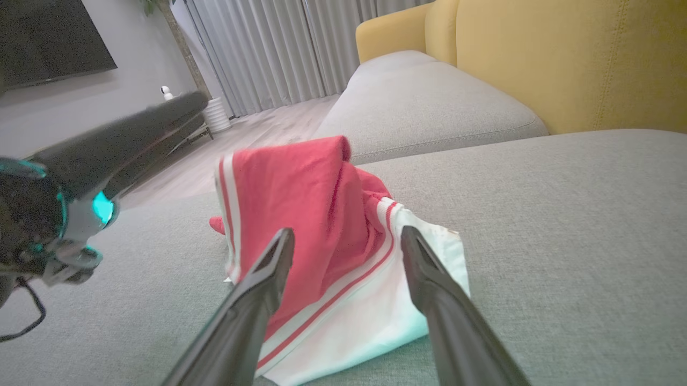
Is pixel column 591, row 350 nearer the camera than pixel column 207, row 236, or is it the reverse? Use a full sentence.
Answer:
Between pixel column 207, row 236 and pixel column 591, row 350, the nearer to the camera turns out to be pixel column 591, row 350.
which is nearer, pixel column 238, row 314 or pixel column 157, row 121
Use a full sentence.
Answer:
Measured from the camera, the closer of pixel column 238, row 314 and pixel column 157, row 121 is pixel column 238, row 314.
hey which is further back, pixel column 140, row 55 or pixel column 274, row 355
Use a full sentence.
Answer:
In this photo, of pixel column 140, row 55 and pixel column 274, row 355, the more distant one is pixel column 140, row 55.
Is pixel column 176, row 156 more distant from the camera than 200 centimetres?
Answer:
Yes
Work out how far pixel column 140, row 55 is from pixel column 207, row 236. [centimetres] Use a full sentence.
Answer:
Between pixel column 140, row 55 and pixel column 207, row 236, the distance is 322.5 centimetres.
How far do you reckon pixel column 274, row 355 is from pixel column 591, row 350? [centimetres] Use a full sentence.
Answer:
Pixel column 591, row 350 lies at a distance from pixel column 274, row 355 of about 18.4 centimetres.
